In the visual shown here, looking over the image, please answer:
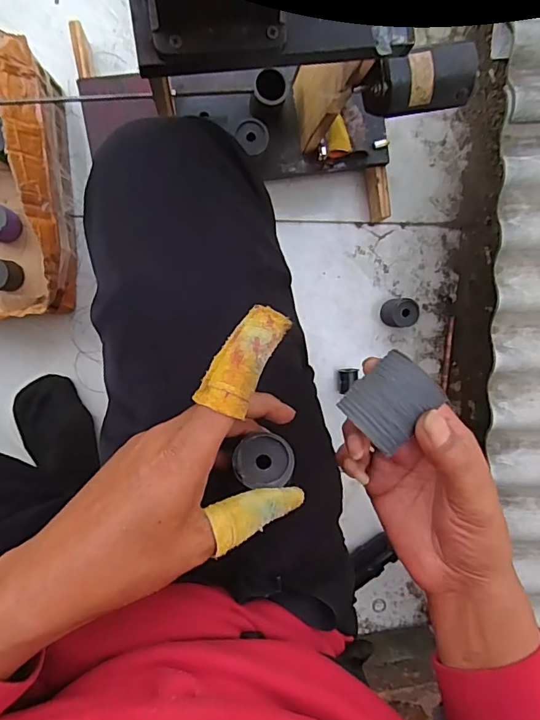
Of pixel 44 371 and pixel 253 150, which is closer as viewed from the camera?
pixel 253 150

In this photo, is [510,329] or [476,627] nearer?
[476,627]

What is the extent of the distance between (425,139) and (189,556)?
713 millimetres

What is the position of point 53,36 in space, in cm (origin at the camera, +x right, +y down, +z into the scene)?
(-30.1, -45.0, 65.7)

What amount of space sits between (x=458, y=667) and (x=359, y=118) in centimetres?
62.3

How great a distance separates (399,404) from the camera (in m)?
0.262

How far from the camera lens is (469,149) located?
74.5 centimetres

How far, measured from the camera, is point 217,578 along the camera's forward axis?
357 millimetres

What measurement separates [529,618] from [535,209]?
467mm

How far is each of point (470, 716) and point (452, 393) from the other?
0.527 m

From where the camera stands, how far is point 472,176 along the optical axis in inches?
29.55

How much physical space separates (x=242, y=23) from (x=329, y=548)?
0.416 m

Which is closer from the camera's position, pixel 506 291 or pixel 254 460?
pixel 254 460

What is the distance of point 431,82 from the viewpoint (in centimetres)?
43.4

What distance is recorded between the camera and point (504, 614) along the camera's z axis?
304 millimetres

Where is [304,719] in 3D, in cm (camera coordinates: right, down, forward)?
(1.8, 19.4, 25.6)

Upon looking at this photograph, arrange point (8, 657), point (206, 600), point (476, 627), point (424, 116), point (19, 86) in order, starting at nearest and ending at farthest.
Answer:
1. point (8, 657)
2. point (476, 627)
3. point (206, 600)
4. point (19, 86)
5. point (424, 116)

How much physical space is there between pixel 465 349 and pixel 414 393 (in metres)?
0.579

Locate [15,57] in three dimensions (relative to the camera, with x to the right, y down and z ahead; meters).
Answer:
(-0.295, -0.350, 0.548)

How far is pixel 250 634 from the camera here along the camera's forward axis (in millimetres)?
339

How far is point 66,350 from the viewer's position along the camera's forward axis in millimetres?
697

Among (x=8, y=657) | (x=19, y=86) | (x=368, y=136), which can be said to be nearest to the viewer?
(x=8, y=657)

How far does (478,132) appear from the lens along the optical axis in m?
0.742
